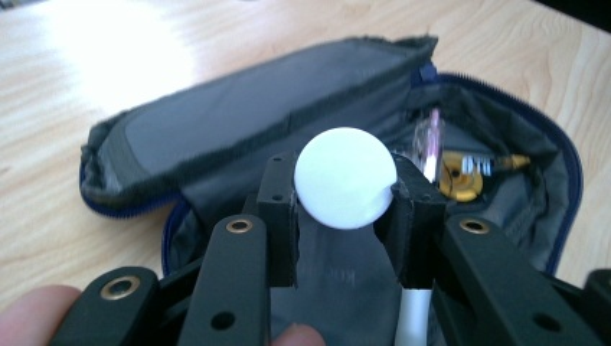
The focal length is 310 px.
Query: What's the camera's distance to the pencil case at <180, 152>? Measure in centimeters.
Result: approximately 14.5 centimeters
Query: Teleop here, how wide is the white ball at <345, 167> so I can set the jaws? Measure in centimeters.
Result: approximately 2.9 centimeters
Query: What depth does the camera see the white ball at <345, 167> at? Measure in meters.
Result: approximately 0.091 meters
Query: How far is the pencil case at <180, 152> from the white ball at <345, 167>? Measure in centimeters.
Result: approximately 8.8 centimeters
